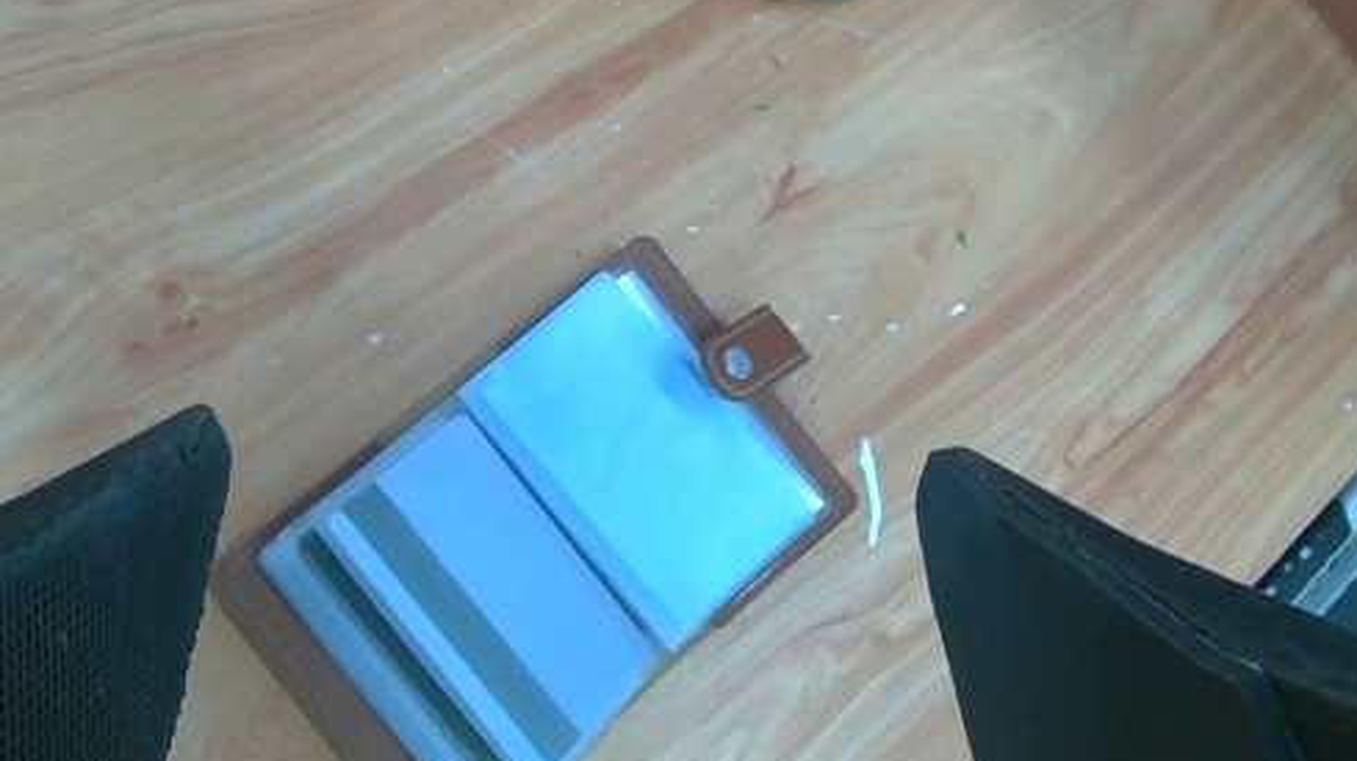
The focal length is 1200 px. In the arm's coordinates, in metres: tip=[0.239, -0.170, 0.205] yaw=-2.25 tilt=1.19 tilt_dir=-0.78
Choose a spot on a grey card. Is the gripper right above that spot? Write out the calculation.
Grey card: at (474, 599)
Going straight down, the gripper lands at: (405, 565)
Error right in the picture ≈ 0.019 m
Error up in the picture ≈ -0.008 m
Picture right, in the arm's axes = (cos(yaw), sin(yaw)) = (cos(-2.25), sin(-2.25)) = (-0.628, -0.778)
Picture up, in the arm's axes = (-sin(yaw), cos(yaw)) = (0.778, -0.628)
Move = error right × picture right + error up × picture up = 0.019 × (-0.628, -0.778) + (-0.008) × (0.778, -0.628) = (-0.018, -0.010) m
Goal = tip + move = (0.239, -0.170) + (-0.018, -0.010) = (0.221, -0.180) m
Length of the move = √((-0.018)² + (-0.010)²) = 0.021 m
Lined up (within 0.02 m)? 0.021 ≥ 0.02, so no
